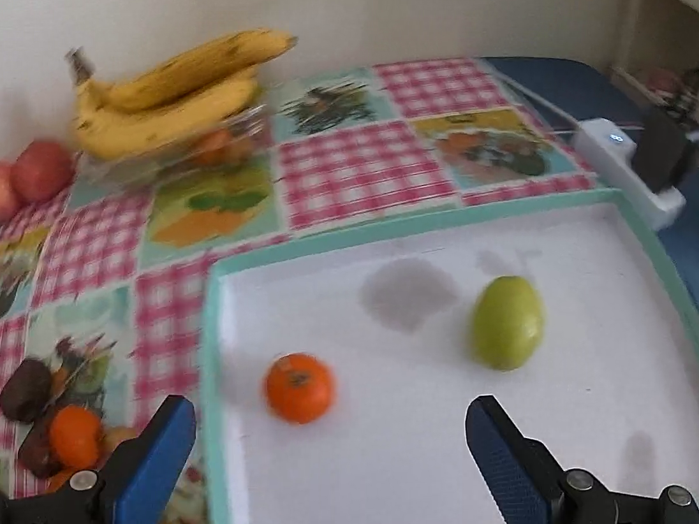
Question: Which vertical edge of the picture, left or right, is furthest from the green apple?
Answer: left

Question: For a person standing where the camera is and facing the same way, which hand, left or right, is farther from the green apple?
Answer: left

